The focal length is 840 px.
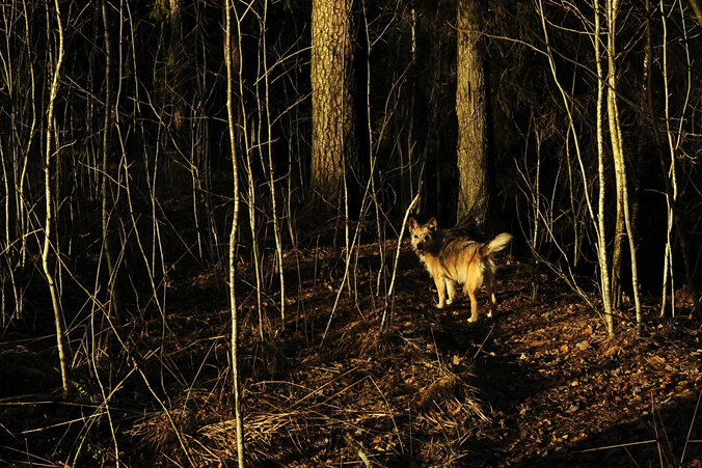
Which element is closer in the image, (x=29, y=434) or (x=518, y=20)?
(x=29, y=434)

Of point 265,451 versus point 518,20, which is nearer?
point 265,451

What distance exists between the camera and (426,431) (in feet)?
19.2

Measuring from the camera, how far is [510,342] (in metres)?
7.64

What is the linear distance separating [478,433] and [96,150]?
19.7 feet

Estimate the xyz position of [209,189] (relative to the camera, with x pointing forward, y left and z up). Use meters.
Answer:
(6.71, 1.09, 0.36)

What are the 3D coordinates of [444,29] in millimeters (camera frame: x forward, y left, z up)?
(10949, -1249, 2719)

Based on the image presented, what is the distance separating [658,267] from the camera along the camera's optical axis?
13.8 meters

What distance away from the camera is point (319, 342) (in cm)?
722

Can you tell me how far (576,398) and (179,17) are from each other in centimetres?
571

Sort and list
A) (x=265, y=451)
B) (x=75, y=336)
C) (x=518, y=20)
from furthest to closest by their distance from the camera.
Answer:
(x=518, y=20) → (x=75, y=336) → (x=265, y=451)

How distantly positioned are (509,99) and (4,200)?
22.7 ft

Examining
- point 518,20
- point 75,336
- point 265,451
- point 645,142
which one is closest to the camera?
point 265,451

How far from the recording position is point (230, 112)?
415 centimetres

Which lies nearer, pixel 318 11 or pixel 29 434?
pixel 29 434

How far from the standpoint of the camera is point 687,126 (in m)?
10.6

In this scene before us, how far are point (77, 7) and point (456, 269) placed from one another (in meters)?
7.26

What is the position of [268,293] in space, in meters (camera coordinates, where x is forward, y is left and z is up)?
(7.80, 0.74, -0.53)

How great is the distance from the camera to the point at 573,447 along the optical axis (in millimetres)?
5659

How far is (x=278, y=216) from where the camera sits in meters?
9.67

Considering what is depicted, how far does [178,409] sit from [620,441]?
9.81 ft

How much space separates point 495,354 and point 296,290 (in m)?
2.31

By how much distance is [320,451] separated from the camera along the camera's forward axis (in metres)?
5.59
